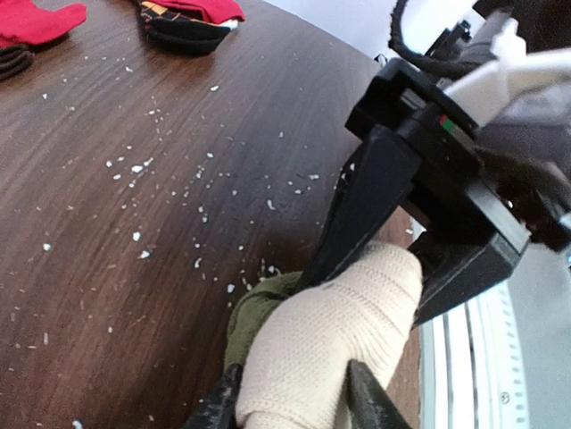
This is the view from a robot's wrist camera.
Estimate the camera's range to the cream sock at (330, 331).
a: 0.038 meters b: 0.083 meters
b

Let me check the distance from point (137, 107) to the cream sock at (330, 331).
a: 1.320 meters b: 0.667 meters c: 0.337 meters d: 0.170 meters
d

How far is point (330, 339) from where the picture was taken?
a: 0.041 meters b: 0.082 meters
b

For point (137, 107) and point (62, 273), how much farther from the camera is the first?
a: 0.067 meters b: 0.106 meters
a

How far into the scene is point (123, 110), counting from the camera?
a: 0.156 meters b: 0.057 meters c: 0.094 meters
a

Estimate how far from the lens point (457, 294) is.
a: 0.029 meters b: 0.100 meters c: 0.066 meters d: 0.044 meters
b

Check: point (102, 239) nearer than 0.2 meters to camera?
a: Yes b: No
a

Could you estimate how far point (108, 381) is from the camera?
a: 0.050 meters b: 0.084 meters
b

